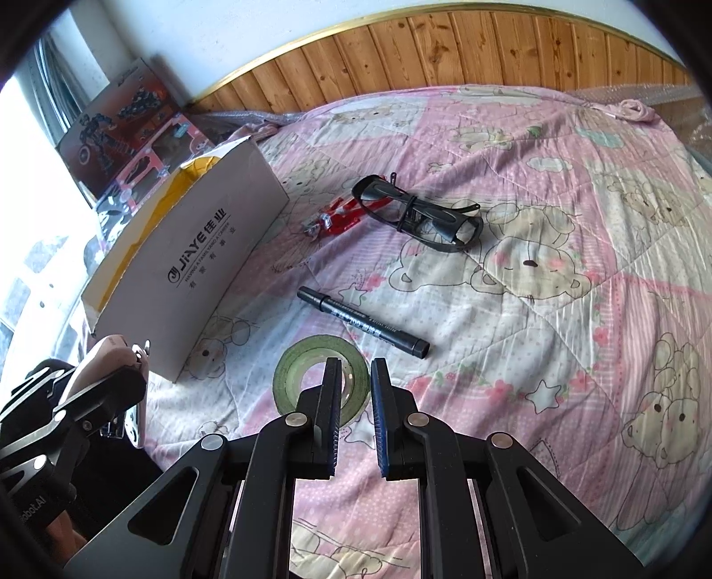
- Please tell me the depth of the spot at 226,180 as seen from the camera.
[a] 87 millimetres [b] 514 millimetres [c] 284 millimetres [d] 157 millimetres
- c
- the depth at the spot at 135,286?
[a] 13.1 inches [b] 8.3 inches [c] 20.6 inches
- b
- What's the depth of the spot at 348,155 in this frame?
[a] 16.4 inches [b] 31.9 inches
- a
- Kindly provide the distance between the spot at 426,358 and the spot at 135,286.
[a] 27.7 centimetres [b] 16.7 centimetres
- a
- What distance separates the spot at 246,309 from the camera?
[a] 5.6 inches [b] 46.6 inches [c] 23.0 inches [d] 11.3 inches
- d
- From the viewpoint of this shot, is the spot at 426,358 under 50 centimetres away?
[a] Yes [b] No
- a
